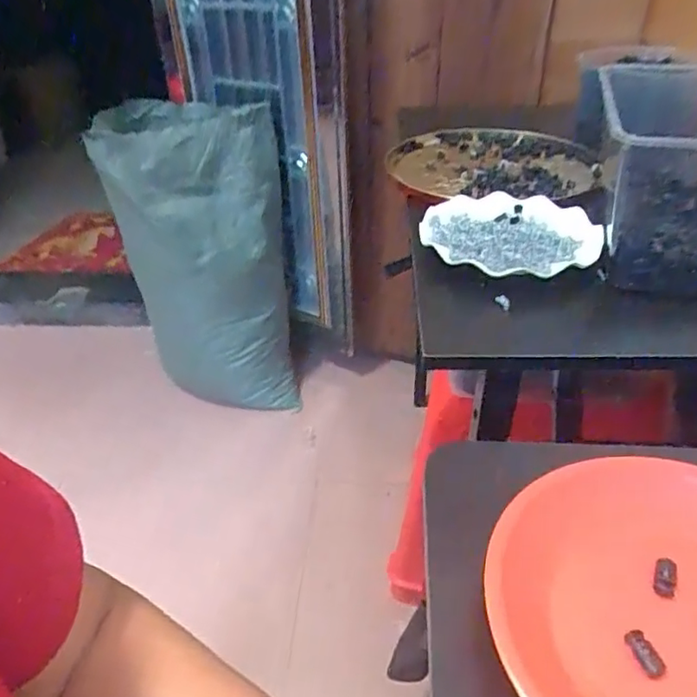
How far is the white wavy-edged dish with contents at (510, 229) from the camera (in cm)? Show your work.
Endpoints: (418, 233), (604, 237)
True span ≈ 19.8 cm
Span in the image = √((604 − 418)² + (237 − 233)²) = 186 px
Focal length ≈ 580 px
Distance = focal length × true span ÷ span in the image = 580 × 19.8 ÷ 186 = 61.7 cm
